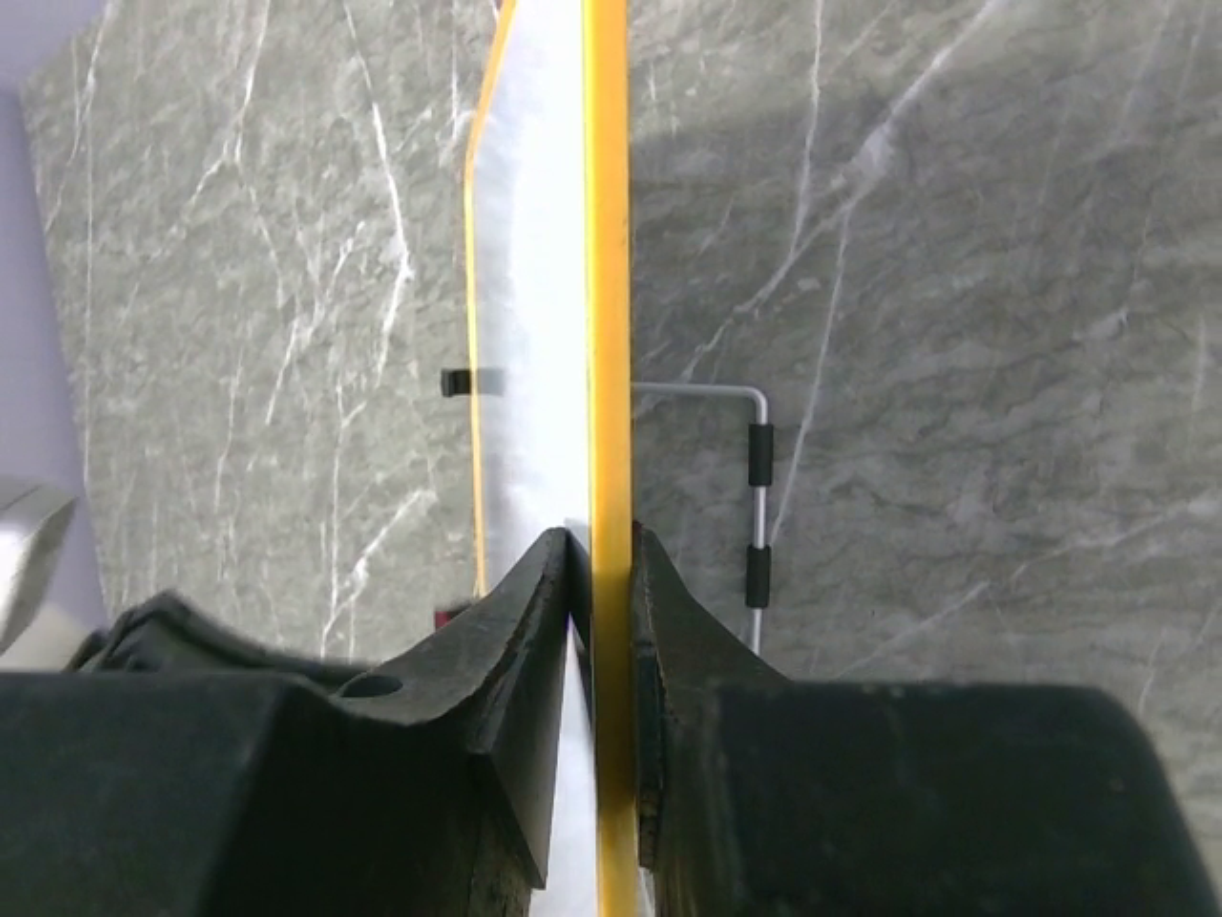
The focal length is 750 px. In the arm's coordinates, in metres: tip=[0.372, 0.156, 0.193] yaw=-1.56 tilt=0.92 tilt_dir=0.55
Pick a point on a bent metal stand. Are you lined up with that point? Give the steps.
Bent metal stand: pixel (757, 488)
Where the gripper would land if it went straight down: (872, 453)
Gap right in the image ≈ -0.048 m
Gap up in the image ≈ -0.018 m
Image right, in the arm's axes = (cos(yaw), sin(yaw)) = (cos(-1.56), sin(-1.56)) = (0.011, -1.000)
Image up, in the arm's axes = (-sin(yaw), cos(yaw)) = (1.000, 0.011)
Move = gap right * image right + gap up * image up = -0.048 * (0.011, -1.000) + (-0.018) * (1.000, 0.011) = (-0.019, 0.048) m
New position = tip + move = (0.372, 0.156) + (-0.019, 0.048) = (0.353, 0.204) m
Length of the move = sqrt((-0.019)^2 + 0.048^2) = 0.052 m
Lined up (within 0.02 m)? 0.052 >= 0.02, so no
